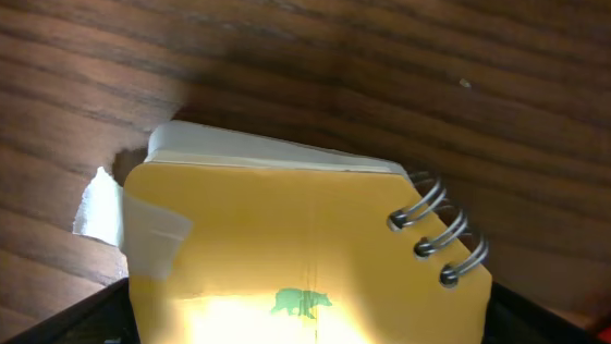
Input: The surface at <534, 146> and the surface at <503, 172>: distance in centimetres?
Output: 0.9 cm
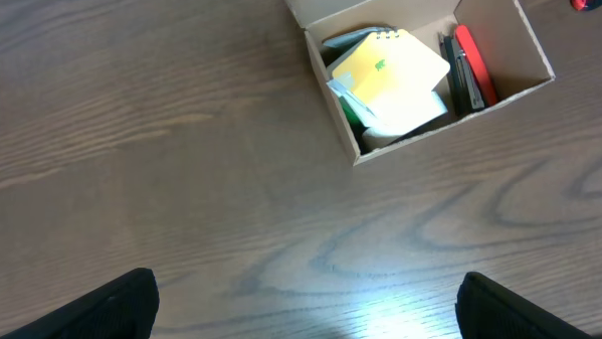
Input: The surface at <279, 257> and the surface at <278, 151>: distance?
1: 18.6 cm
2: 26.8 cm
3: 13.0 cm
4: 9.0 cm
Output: 3
